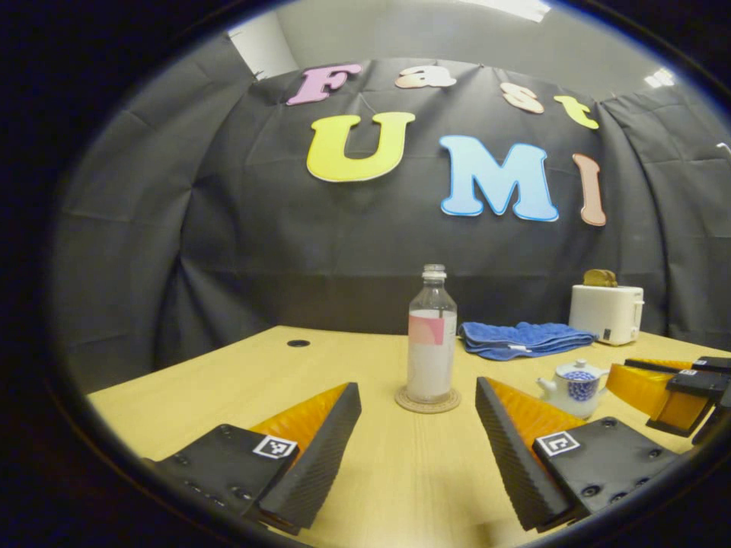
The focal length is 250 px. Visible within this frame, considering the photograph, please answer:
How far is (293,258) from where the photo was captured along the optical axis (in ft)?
2.264

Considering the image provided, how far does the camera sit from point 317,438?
3.21 inches

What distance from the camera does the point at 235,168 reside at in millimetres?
750

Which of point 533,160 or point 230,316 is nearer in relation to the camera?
point 533,160

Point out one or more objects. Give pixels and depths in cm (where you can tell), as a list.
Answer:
- round coaster (428, 407): 26.6 cm
- clear water bottle (432, 334)

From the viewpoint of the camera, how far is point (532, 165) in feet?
1.854

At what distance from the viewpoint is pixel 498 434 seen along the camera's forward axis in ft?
0.246

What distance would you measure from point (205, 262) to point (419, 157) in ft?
2.705

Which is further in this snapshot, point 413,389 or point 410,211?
point 410,211

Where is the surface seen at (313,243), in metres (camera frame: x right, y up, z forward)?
(-0.151, 0.098, 0.679)

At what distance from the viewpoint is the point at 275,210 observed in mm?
705

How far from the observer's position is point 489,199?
23.08 inches

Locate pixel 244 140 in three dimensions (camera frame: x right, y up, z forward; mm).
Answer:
(-529, 603, 759)

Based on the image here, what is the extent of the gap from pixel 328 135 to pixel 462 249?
1.980 ft

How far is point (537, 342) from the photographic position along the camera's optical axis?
1.389 feet

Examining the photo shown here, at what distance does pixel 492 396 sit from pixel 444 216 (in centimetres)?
59.2

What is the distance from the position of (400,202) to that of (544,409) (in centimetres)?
63.7

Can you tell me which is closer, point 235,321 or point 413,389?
point 413,389
